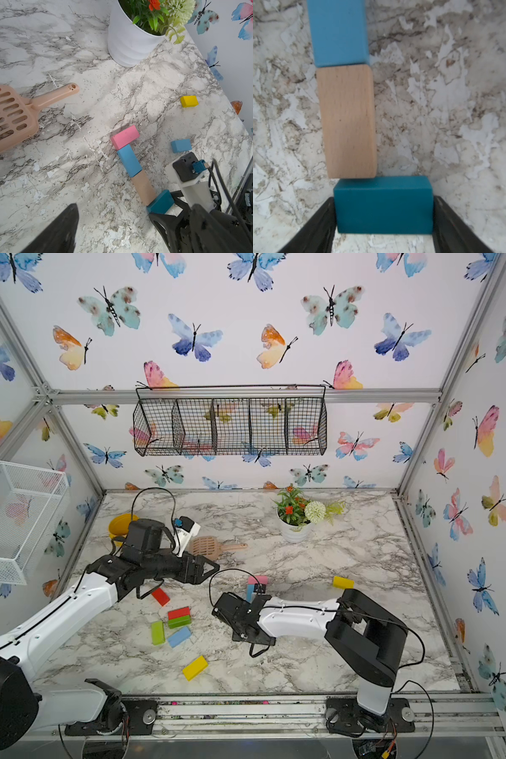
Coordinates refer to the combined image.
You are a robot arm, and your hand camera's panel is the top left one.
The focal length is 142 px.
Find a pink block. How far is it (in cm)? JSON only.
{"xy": [125, 136], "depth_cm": 30.2}
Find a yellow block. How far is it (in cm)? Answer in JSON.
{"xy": [189, 101], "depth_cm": 44.3}
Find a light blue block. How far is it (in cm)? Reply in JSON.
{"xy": [128, 160], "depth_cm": 29.0}
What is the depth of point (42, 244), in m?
0.061
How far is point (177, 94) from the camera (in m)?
0.449
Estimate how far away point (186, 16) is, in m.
0.288
